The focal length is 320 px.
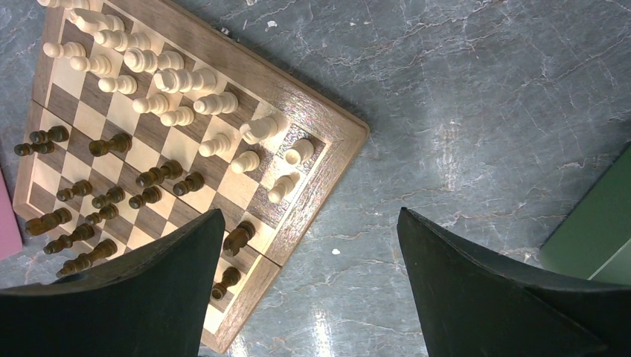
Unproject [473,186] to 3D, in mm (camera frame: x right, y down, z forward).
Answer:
(126, 6, 252)

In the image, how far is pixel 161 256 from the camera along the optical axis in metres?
0.091

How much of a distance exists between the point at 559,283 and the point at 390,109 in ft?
0.658

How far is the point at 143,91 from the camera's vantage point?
0.890 feet

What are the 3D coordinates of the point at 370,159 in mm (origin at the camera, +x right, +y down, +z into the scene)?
(46, -16, 266)

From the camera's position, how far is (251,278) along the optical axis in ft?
0.984

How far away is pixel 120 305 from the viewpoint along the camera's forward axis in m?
0.071

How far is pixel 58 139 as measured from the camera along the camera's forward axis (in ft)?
0.976

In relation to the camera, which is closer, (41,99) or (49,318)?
(49,318)

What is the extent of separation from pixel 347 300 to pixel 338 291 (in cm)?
1.2

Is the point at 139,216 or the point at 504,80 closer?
the point at 504,80

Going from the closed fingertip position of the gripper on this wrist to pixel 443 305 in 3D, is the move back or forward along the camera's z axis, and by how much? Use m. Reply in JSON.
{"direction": "back", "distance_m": 0.050}

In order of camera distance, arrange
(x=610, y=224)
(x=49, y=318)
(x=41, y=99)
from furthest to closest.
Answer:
(x=41, y=99), (x=610, y=224), (x=49, y=318)

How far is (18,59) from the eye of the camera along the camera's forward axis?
0.325 m

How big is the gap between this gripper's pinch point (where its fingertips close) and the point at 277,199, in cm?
9.4

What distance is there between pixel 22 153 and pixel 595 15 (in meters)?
0.463

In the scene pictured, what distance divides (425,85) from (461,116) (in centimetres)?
3.6

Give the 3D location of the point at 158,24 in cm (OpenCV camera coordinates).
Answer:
(-12.3, -12.2, 25.1)

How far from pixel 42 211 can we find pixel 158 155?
0.176m

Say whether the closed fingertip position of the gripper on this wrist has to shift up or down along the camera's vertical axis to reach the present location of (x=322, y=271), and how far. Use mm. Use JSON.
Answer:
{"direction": "down", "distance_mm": 72}

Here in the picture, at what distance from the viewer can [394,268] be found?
289mm

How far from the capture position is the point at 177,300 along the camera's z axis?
0.327ft

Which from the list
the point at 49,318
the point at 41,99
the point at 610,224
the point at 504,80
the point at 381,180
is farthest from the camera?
the point at 41,99

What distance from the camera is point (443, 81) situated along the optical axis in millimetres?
236

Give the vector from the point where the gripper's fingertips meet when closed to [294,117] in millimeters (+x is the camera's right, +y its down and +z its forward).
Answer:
(-13, -65, 97)

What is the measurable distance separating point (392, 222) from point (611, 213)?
143 mm
